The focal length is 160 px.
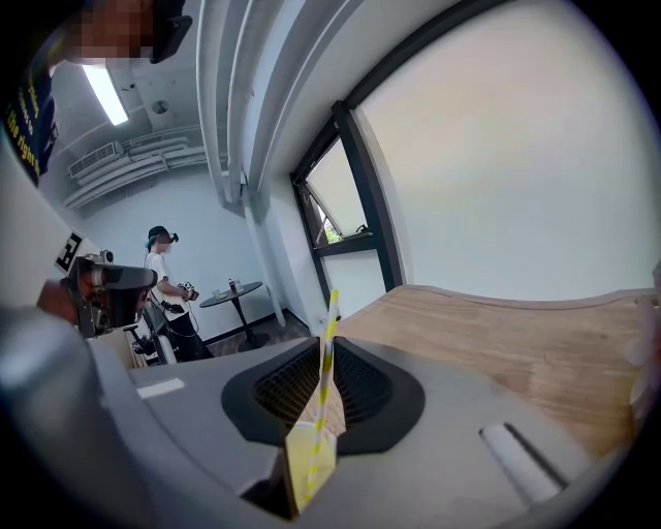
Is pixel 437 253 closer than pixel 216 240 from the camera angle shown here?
Yes

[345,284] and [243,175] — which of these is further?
[243,175]

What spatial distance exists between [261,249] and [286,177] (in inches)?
38.87

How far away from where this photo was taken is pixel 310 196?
1560 mm

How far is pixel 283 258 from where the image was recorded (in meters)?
1.662

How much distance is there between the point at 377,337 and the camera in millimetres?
287

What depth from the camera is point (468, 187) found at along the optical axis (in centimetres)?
46.7

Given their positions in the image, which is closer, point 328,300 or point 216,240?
point 328,300

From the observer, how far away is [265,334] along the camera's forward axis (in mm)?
2008

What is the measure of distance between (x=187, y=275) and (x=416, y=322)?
276.8 cm

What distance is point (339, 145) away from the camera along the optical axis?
3.284ft

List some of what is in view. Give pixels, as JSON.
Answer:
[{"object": "thin straw", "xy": [329, 331]}]

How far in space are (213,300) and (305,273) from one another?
1.025m

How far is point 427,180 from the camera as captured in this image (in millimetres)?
603

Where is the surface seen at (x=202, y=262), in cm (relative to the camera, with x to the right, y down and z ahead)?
(-189.2, 1.1, 197.0)

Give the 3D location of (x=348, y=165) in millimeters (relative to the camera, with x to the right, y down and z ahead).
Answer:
(139, -708, 1041)

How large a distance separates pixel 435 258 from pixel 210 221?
2.758 m

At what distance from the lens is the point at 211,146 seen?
0.903 m
